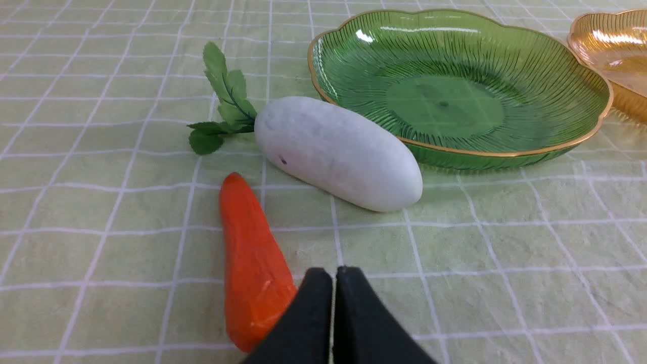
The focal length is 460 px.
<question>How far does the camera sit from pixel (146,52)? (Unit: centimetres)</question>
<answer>46.3 cm.</answer>
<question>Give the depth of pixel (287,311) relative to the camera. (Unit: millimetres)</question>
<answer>92 mm.</answer>
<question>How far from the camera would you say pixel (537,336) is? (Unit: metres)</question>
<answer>0.247 m.</answer>
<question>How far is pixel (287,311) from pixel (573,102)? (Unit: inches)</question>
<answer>14.8 in.</answer>
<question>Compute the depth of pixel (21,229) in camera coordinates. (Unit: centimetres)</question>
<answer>28.3 cm.</answer>
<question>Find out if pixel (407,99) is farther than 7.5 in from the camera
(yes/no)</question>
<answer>Yes.</answer>
